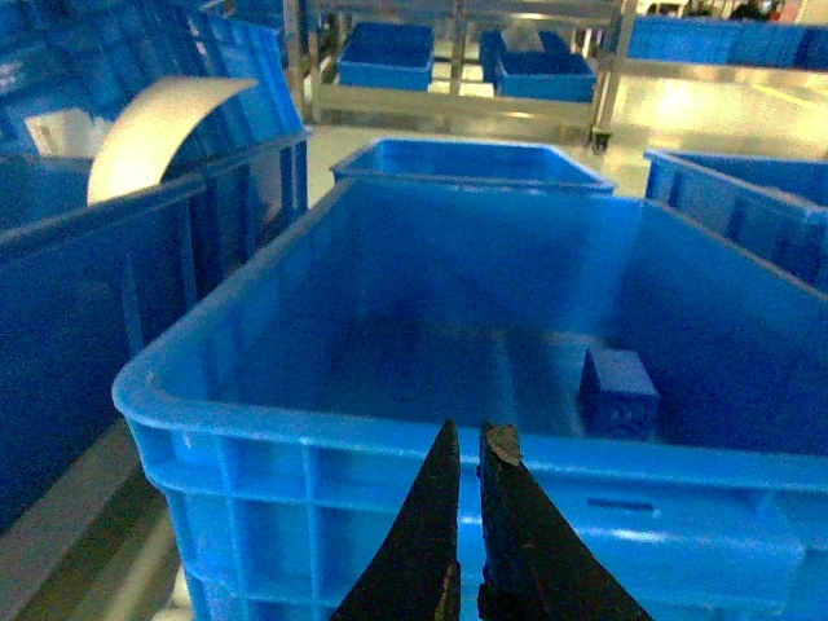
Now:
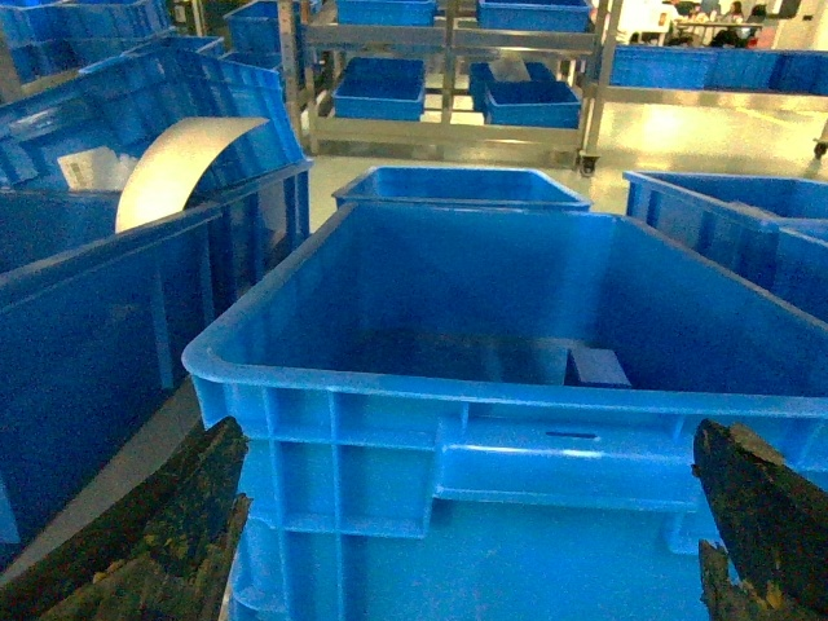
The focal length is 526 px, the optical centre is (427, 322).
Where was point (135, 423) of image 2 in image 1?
[102, 423]
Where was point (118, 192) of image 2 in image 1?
[90, 160]
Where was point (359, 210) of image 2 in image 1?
[358, 187]
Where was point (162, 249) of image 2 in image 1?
[134, 226]
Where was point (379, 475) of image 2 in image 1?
[369, 540]
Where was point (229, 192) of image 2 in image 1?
[216, 162]
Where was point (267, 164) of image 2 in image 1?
[260, 133]
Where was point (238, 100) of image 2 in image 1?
[229, 60]
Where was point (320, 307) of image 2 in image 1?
[310, 299]
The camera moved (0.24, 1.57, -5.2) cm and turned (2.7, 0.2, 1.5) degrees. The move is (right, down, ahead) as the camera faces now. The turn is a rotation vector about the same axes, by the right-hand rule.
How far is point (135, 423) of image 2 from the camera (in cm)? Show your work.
In image 1: (102, 423)
Lens distortion: small
Corrected for the turn = (102, 423) rotated by (-2.7, -0.2, -1.5) degrees = (99, 458)
Shift in x = 99 - 135 = -36 px
Pixels from centre = 99 - 427 = -328 px
Depth = (focal length * move right - pixels from centre * move ahead) / shift = (526 * 0.24 - (-328) * (-5.2)) / (-36) = (126.24 - 1705.6) / (-36) = -1579.36 / (-36) = 43.9 cm
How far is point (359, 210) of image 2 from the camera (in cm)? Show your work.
In image 1: (358, 187)
Lens distortion: small
Corrected for the turn = (358, 187) rotated by (-2.7, -0.2, -1.5) degrees = (354, 215)
Shift in x = 354 - 359 = -5 px, too small to triangulate
Depth by eye: about 58.5 cm
